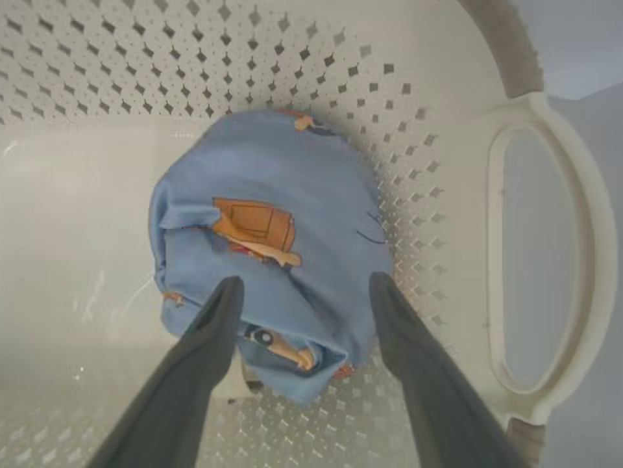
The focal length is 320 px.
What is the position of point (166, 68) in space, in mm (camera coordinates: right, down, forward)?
(-77, -87, 164)

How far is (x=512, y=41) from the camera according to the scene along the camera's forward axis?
0.109 metres

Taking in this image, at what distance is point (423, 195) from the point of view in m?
0.164

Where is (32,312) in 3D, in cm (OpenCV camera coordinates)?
(-18.8, 5.3, 21.1)

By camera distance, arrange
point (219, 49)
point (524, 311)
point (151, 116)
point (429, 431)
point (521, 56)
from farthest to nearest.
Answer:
point (524, 311)
point (151, 116)
point (219, 49)
point (521, 56)
point (429, 431)

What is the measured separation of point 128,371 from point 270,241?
6.03 inches

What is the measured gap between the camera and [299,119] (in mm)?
188

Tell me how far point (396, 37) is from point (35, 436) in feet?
0.908

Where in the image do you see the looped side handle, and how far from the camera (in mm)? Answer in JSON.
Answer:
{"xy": [555, 259], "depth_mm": 296}

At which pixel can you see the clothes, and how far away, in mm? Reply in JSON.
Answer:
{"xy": [269, 234], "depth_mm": 162}

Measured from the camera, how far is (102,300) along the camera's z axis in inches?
8.72

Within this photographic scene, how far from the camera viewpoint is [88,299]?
0.721 ft

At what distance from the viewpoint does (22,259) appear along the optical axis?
20.9cm

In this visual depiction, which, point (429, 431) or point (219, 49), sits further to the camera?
point (219, 49)

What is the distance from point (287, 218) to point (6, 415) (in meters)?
0.203

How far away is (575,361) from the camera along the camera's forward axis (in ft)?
0.351

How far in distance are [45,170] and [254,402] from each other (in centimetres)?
20.6

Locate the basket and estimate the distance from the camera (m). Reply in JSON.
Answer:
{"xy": [95, 59], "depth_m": 0.152}

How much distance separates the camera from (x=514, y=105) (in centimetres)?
11.7

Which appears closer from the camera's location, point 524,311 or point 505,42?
point 505,42
